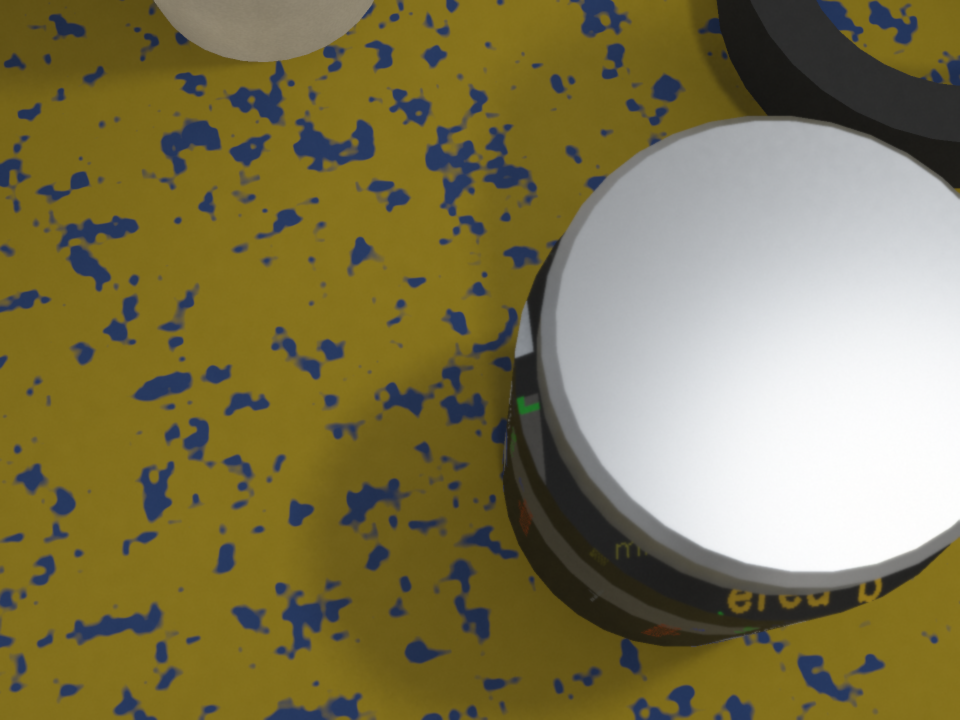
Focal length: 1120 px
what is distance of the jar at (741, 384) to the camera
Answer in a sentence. From where the picture was taken, the jar at (741, 384) is about 154 mm away.
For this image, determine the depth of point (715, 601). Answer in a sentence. Point (715, 601) is at a depth of 164 mm.
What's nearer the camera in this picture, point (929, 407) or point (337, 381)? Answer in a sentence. Of point (929, 407) and point (337, 381), nearest the camera position is point (929, 407).
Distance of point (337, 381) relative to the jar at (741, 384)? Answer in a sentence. Going straight from the jar at (741, 384) to point (337, 381) covers 131 mm.
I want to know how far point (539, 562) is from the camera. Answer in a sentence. Looking through the camera, point (539, 562) is about 229 mm away.
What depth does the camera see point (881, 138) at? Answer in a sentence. The distance from the camera to point (881, 138) is 264 mm.
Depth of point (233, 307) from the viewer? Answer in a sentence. From the lens, point (233, 307) is about 270 mm away.
